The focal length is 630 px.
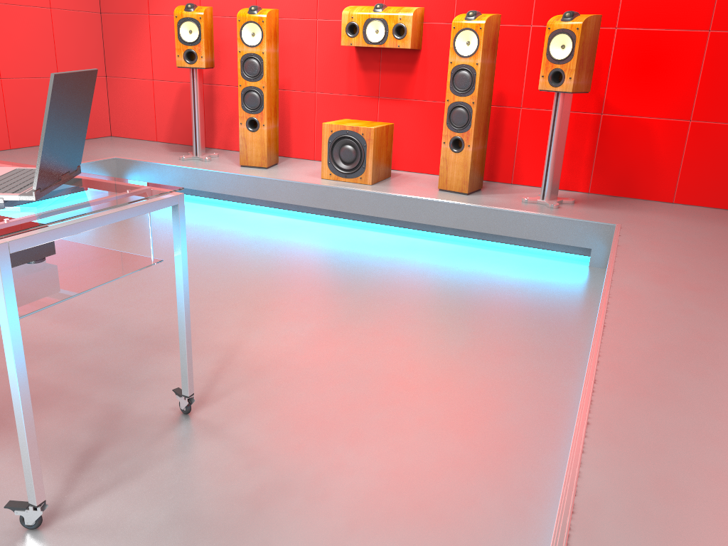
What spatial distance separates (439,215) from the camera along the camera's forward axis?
12.1 feet

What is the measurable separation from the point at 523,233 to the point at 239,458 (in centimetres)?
232

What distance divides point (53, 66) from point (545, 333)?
14.1ft

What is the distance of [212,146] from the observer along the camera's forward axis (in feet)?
16.8

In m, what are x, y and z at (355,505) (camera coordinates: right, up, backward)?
(-0.02, -0.57, -1.55)

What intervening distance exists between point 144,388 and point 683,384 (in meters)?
1.59

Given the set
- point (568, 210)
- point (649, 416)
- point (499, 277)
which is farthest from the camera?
point (568, 210)

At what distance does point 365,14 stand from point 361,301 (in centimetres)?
222

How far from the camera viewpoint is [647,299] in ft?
7.49

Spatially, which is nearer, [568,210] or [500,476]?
[500,476]

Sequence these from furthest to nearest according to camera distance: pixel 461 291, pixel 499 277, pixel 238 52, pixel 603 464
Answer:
pixel 238 52 → pixel 499 277 → pixel 461 291 → pixel 603 464

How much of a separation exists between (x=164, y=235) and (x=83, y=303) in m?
1.04

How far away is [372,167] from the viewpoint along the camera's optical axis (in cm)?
398

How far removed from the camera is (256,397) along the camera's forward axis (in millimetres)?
2001

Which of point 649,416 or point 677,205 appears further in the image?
point 677,205

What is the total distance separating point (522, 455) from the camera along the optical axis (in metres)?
1.77

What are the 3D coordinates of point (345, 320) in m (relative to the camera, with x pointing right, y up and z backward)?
(-0.07, -0.20, -2.60)

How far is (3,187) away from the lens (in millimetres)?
1485

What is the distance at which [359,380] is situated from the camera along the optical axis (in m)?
2.13

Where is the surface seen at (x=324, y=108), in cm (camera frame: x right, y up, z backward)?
(-29, 121, -465)

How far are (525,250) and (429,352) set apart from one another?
5.10ft

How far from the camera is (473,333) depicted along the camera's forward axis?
8.32 feet
